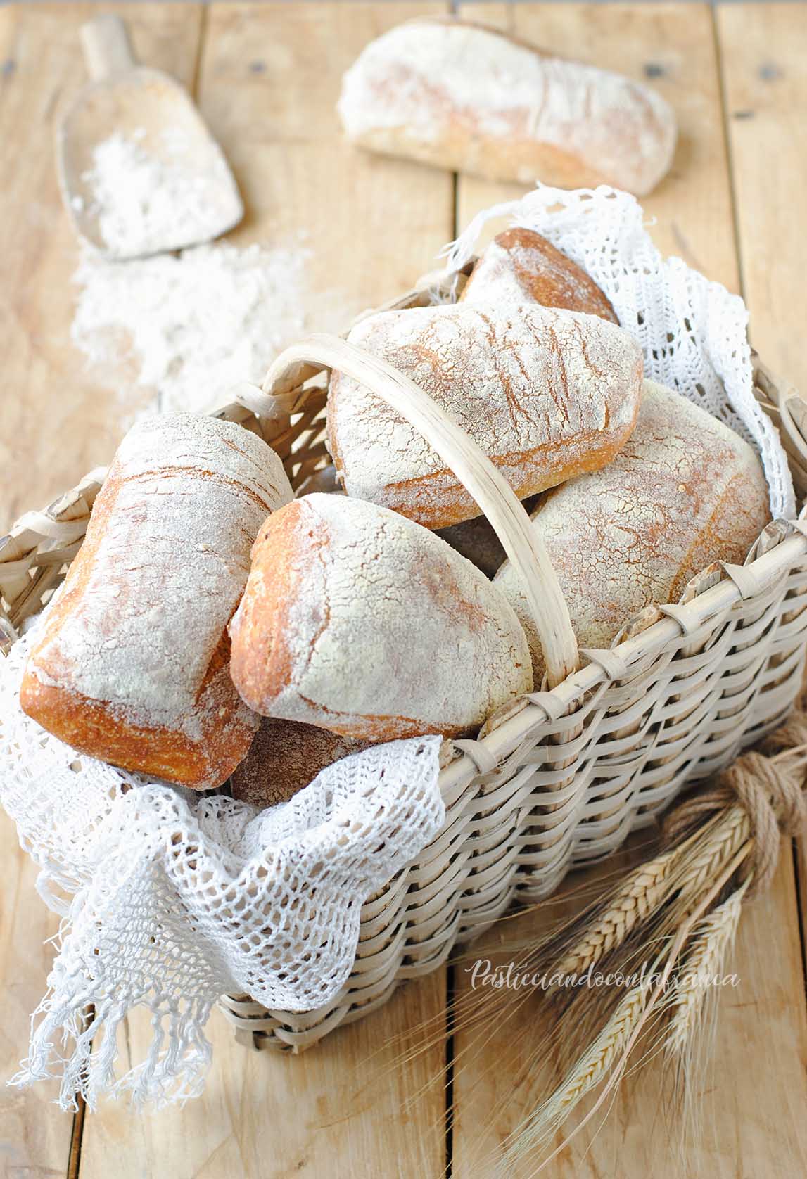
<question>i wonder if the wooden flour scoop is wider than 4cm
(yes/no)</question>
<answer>yes</answer>
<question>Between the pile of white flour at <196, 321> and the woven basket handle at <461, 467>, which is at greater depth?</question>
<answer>the pile of white flour</answer>
